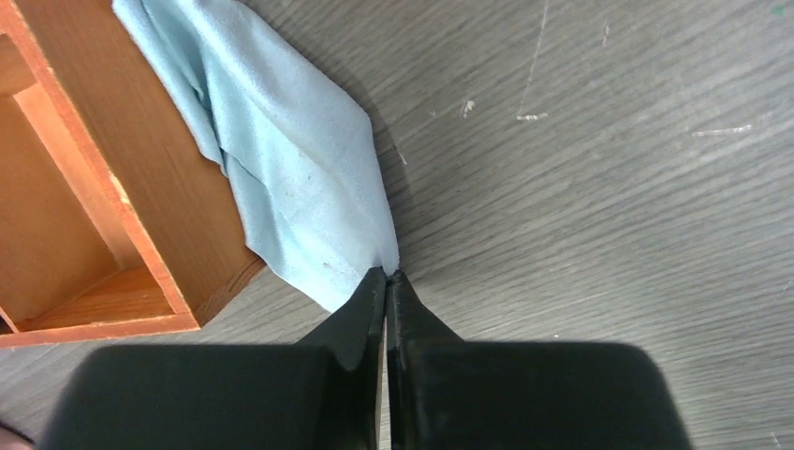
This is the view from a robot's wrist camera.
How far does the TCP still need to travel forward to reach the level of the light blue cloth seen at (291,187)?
1.6 cm
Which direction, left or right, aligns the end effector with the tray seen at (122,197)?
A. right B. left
B
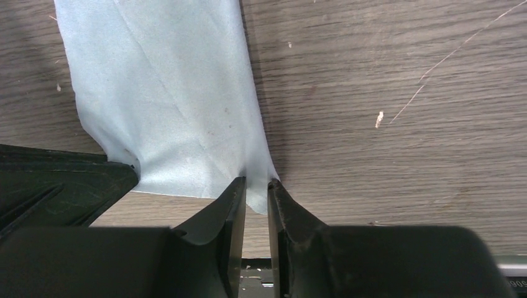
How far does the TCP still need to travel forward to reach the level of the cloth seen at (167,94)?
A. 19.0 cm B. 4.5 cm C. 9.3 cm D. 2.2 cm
D
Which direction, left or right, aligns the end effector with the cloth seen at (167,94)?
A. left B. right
A
